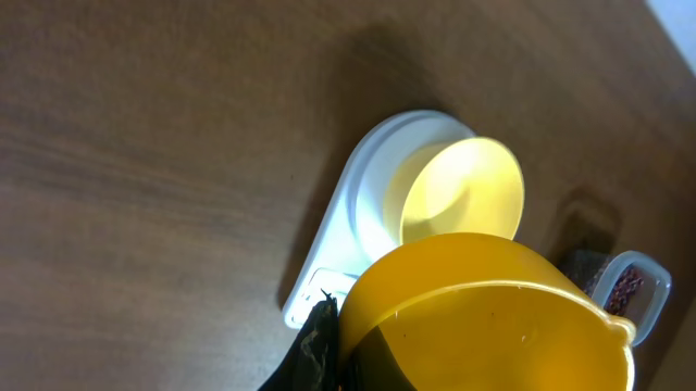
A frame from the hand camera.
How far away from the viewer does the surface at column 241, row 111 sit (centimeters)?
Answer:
26.0
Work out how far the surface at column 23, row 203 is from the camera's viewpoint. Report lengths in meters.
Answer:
0.218
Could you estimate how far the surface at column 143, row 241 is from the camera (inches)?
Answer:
9.9
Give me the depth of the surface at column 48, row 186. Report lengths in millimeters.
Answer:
221
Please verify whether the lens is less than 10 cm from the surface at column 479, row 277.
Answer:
Yes
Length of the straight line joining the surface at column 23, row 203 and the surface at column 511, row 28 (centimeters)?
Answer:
42.6
